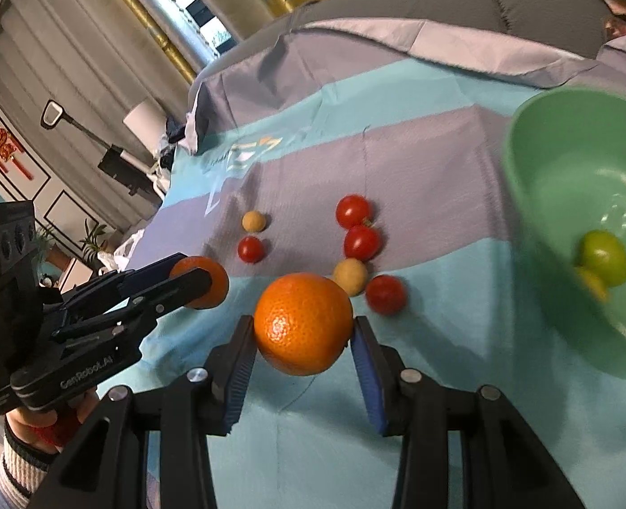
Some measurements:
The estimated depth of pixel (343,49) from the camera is 0.390 meters.
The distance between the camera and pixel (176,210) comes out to 0.484 meters.
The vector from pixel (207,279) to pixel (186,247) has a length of 0.247 meters.
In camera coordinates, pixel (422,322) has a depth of 0.155 meters.
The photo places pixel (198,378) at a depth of 0.072 meters.
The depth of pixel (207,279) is 0.158 meters.
